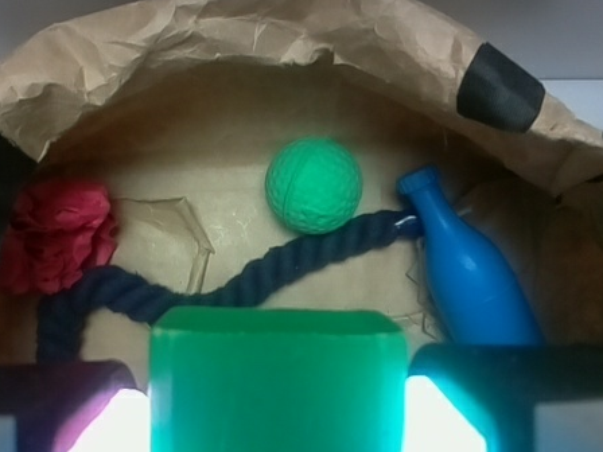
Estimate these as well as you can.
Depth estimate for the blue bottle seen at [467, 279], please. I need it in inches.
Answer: Looks like 7.2in.
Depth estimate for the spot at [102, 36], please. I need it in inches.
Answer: Looks like 4.4in.
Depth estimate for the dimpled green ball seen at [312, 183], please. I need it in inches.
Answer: Looks like 7.0in.
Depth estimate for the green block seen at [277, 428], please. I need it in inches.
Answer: Looks like 2.6in.
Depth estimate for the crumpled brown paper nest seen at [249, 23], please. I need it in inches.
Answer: Looks like 4.9in.
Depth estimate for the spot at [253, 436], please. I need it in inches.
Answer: Looks like 2.6in.
